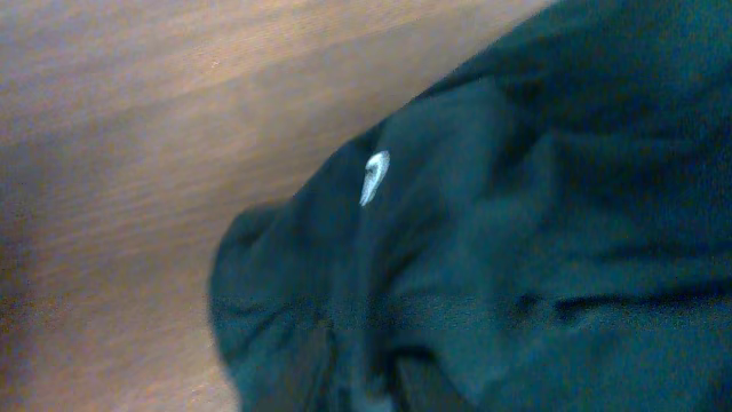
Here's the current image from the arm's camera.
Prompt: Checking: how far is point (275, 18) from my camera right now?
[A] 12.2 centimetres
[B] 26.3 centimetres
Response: B

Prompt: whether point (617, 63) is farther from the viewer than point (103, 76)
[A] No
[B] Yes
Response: A

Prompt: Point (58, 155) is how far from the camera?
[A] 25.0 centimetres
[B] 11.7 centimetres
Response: A

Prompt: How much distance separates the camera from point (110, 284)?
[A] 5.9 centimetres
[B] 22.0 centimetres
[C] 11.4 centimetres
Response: B

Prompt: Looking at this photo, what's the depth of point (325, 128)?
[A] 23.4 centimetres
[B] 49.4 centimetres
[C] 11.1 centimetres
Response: A

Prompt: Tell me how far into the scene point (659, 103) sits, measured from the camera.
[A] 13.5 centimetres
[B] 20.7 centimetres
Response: B

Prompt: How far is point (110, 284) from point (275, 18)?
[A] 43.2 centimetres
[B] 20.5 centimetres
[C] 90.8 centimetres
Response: B

